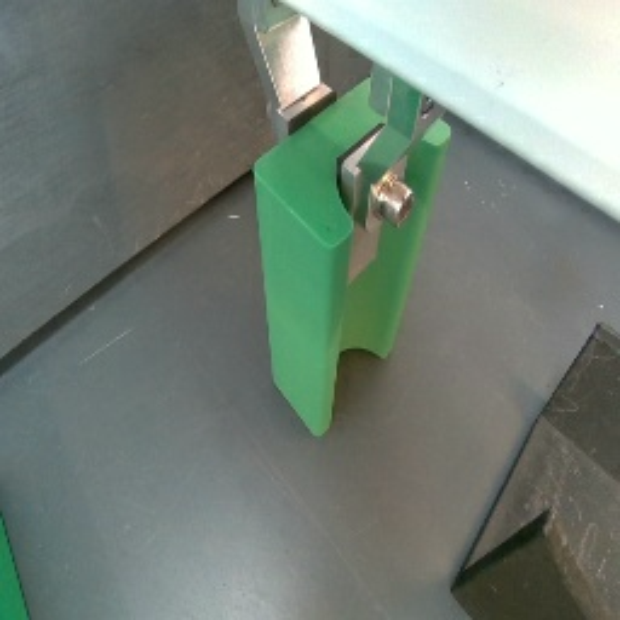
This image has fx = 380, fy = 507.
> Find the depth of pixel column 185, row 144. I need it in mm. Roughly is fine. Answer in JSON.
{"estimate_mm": 239}
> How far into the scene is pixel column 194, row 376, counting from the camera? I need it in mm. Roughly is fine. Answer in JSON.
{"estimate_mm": 198}
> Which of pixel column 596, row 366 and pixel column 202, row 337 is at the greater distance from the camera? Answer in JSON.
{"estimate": "pixel column 202, row 337"}
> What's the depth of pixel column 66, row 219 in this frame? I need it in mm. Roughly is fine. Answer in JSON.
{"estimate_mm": 208}
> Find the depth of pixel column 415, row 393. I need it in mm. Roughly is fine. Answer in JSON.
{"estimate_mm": 192}
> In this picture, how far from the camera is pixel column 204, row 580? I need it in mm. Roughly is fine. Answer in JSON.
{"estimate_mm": 155}
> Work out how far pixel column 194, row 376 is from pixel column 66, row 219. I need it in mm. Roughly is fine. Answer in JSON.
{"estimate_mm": 98}
